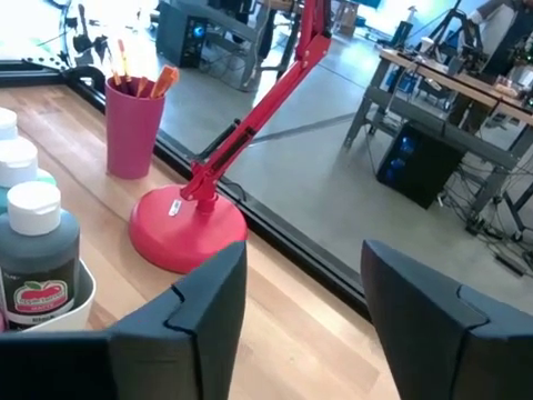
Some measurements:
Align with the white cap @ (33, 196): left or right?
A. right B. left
B. left

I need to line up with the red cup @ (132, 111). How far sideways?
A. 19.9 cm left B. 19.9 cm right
A. 19.9 cm left

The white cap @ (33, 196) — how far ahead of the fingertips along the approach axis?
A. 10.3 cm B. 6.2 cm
A. 10.3 cm

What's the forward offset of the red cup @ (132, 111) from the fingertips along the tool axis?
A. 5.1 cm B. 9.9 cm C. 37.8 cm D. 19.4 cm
C. 37.8 cm

